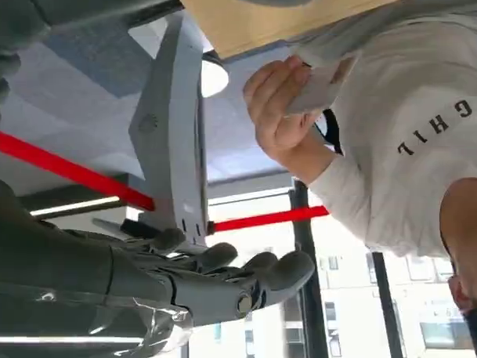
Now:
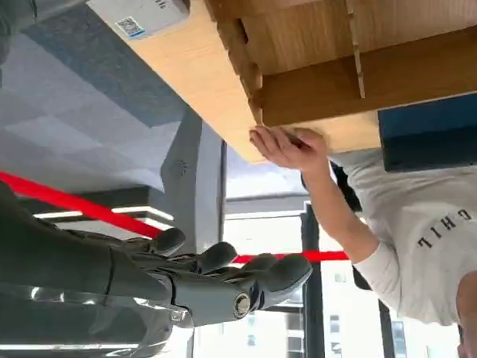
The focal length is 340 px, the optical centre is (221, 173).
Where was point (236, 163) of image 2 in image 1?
[218, 137]
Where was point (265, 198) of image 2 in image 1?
[250, 179]
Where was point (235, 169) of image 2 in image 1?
[216, 145]
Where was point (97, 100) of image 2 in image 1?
[56, 67]
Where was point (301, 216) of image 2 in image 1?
[289, 193]
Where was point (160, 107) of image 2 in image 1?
[127, 72]
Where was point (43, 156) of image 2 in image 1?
hidden
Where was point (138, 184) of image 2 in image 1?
[115, 172]
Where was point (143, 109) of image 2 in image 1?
[109, 75]
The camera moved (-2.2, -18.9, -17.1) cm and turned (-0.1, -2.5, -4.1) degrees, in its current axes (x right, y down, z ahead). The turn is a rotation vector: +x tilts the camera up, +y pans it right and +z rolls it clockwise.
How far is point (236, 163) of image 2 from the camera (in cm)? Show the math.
Match in image 1: (218, 137)
Lens distortion: small
With the camera's turn undone = (218, 137) rotated by (0.1, 2.5, 4.1) degrees = (235, 137)
Shift in y = 137 − 163 = -26 px
Pixels from centre = 137 − 173 = -36 px
Depth = (focal length × move down − pixels from centre × move ahead) / shift = (340 × (-18.9) − (-36) × (-17.1)) / (-26) = (-6426 − 615.6) / (-26) = -7041.6 / (-26) = 270.8 cm
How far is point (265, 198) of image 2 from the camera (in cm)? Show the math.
Match in image 1: (250, 179)
Lens distortion: small
With the camera's turn undone = (250, 179) rotated by (0.1, 2.5, 4.1) degrees = (265, 181)
Shift in y = 181 − 198 = -17 px
Pixels from centre = 181 − 173 = 8 px
Depth = (focal length × move down − pixels from centre × move ahead) / shift = (340 × (-18.9) − 8 × (-17.1)) / (-17) = (-6426 − (-136.8)) / (-17) = -6289.2 / (-17) = 370.0 cm
